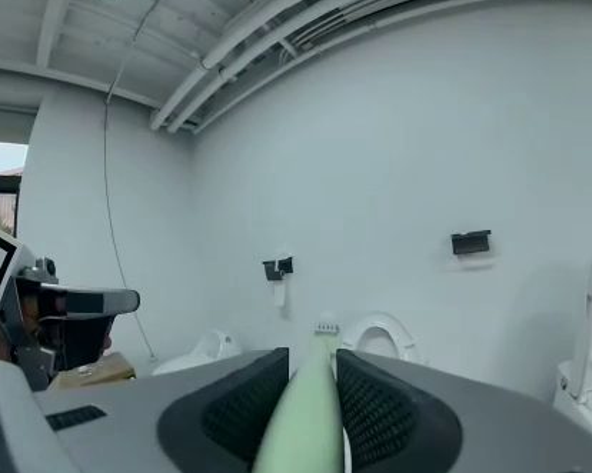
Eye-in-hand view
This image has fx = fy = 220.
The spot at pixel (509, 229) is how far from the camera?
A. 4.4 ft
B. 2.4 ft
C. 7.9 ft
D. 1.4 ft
B
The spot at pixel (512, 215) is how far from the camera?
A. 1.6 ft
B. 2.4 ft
B
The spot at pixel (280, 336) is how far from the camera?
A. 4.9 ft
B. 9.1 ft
A
